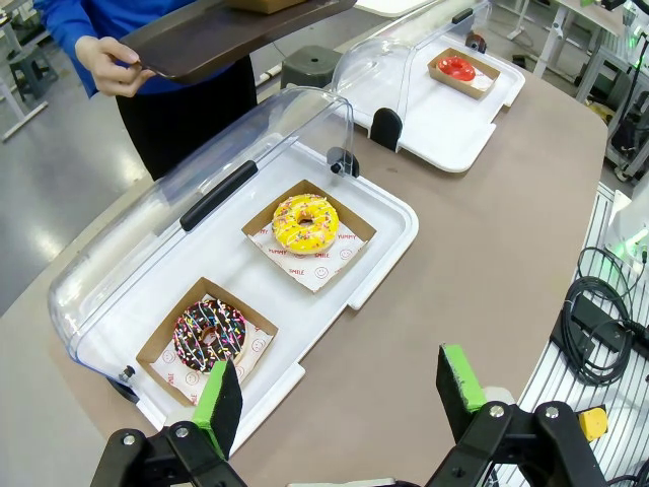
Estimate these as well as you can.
> Looking at the donut at x=305, y=220, how wide is it? Answer in centimetres. Leave out the unit.
9.0
